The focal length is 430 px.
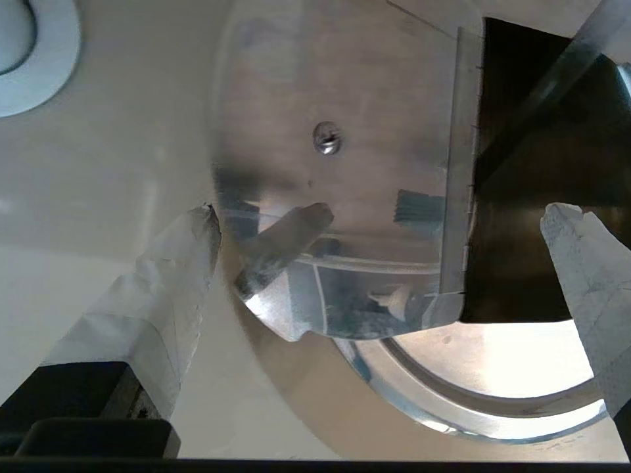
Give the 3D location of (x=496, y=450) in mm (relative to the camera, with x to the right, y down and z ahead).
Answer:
(89, 105, 201)

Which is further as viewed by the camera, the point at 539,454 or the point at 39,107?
the point at 539,454

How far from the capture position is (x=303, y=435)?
184 millimetres

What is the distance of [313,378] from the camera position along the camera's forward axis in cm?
18.2

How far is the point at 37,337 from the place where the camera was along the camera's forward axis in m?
0.158

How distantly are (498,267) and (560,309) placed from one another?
0.041 meters

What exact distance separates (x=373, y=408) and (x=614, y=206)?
6.37 inches

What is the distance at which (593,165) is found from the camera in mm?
209

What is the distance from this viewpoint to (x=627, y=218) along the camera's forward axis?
214 mm

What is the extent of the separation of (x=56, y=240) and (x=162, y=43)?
82mm

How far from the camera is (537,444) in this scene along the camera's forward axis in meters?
0.204

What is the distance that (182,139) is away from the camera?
0.167m

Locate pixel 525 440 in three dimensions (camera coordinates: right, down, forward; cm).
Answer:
(10.4, 10.1, 20.2)

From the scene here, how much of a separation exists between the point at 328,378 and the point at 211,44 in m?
0.143

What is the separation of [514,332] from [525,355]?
0.51 inches

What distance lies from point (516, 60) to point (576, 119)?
0.151 ft

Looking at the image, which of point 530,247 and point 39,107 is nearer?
point 39,107

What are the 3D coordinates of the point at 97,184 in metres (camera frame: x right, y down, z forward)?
(-0.079, -0.019, 0.161)

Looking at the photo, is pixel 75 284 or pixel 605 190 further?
pixel 605 190

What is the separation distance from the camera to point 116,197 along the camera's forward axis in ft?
0.532

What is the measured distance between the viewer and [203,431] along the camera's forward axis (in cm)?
17.3
